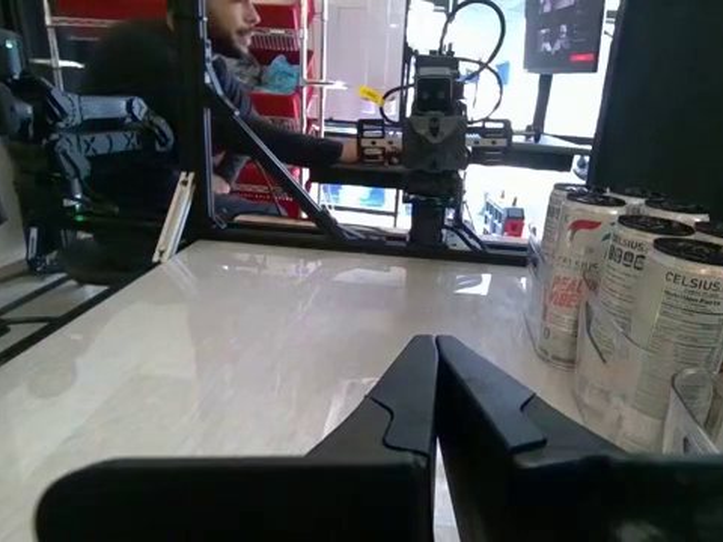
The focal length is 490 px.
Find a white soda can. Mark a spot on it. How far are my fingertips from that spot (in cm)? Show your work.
Where the fingertips would meet: at (437, 355), depth ≈ 10.9 cm
White soda can: at (690, 292), depth ≈ 26.7 cm
Ahead = object depth - fingertip depth = 26.7 - 10.9 = 15.8 cm
Right of the fingertips ≈ 15.5 cm
Down from the fingertips ≈ -0.7 cm
Distance = √(ahead² + right² + down²) = √(15.8² + 15.5² + (-0.7)²) = 22.1 cm
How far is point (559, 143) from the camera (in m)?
1.501
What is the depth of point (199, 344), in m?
0.458
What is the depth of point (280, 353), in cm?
45.4
